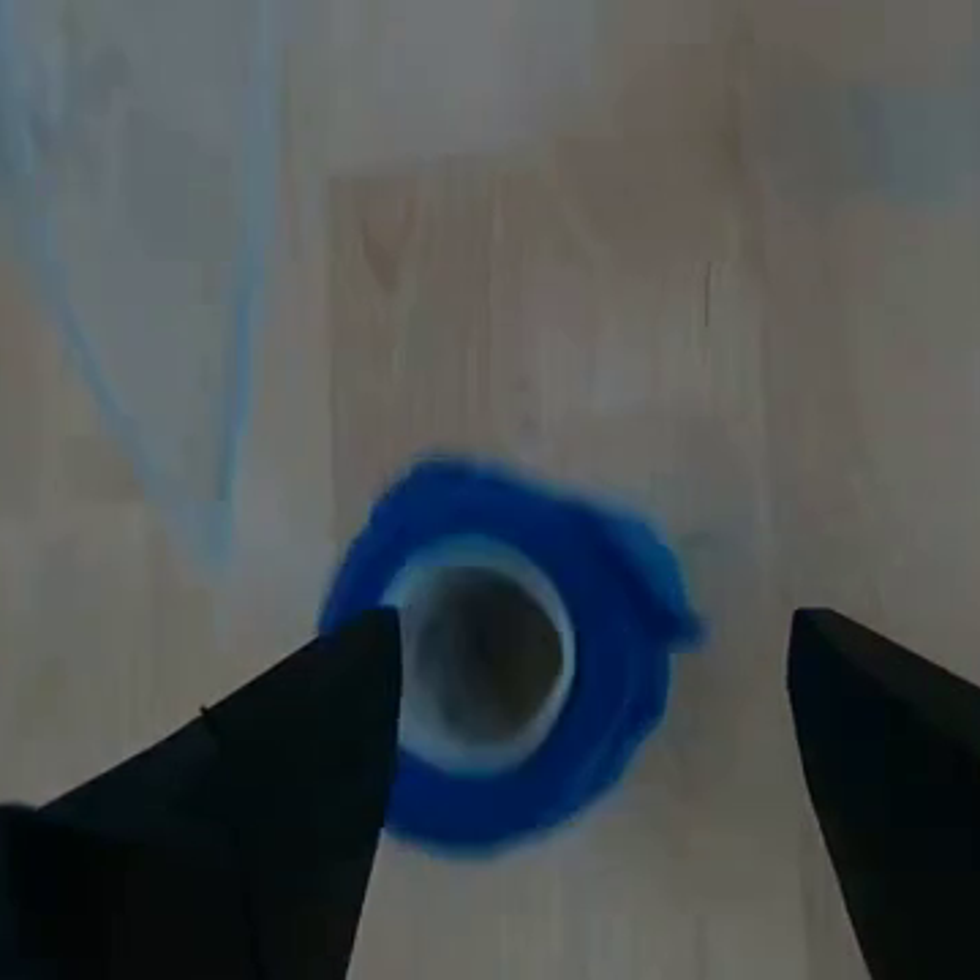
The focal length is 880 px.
Along the tool axis, the roll at pixel (x=526, y=575) sits beyond the tool tip by 1.4 cm.
In the left-right direction, the roll at pixel (x=526, y=575) is displaced from the claw by 0.7 cm left.
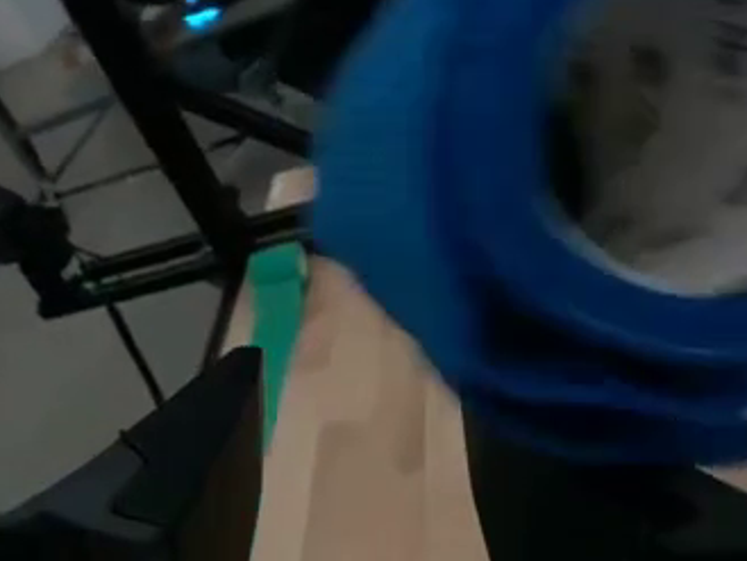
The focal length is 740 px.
In the left-right direction, the blue roll at pixel (x=611, y=325) is displaced from the claw by 1.5 cm right.
